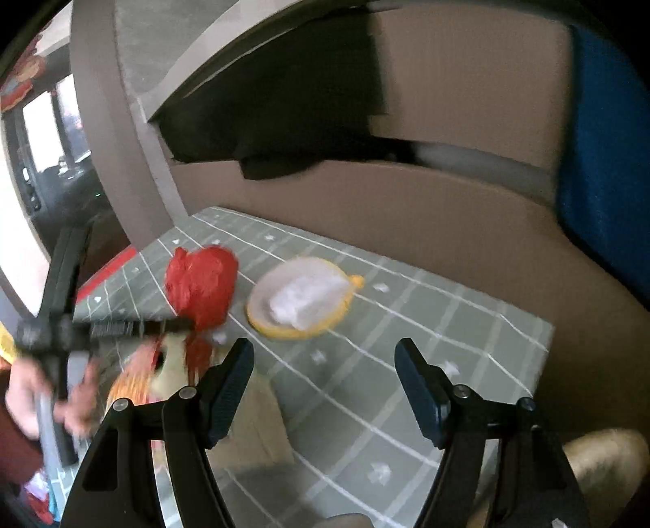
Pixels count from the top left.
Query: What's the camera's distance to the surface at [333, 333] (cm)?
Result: Approximately 21.8 centimetres.
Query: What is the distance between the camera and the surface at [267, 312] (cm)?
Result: Approximately 24.0 centimetres.
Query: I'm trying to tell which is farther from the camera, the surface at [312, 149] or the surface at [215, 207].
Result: The surface at [215, 207].
